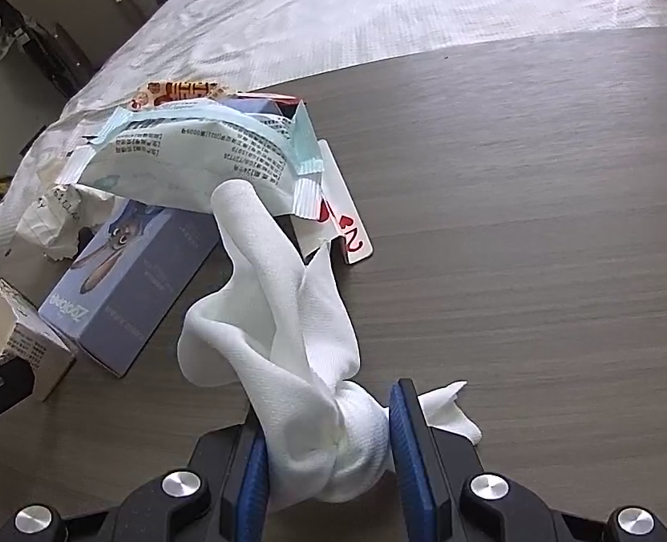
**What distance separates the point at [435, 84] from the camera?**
The camera is separated from the point at [435, 84] by 250 millimetres.

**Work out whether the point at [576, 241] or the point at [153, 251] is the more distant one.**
Comparing the point at [153, 251] and the point at [576, 241], the more distant object is the point at [153, 251].

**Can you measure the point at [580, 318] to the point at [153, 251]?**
The direct distance between the point at [580, 318] and the point at [153, 251] works out to 165 millimetres.

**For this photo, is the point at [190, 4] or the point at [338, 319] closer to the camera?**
Out of the point at [190, 4] and the point at [338, 319], closest to the camera is the point at [338, 319].

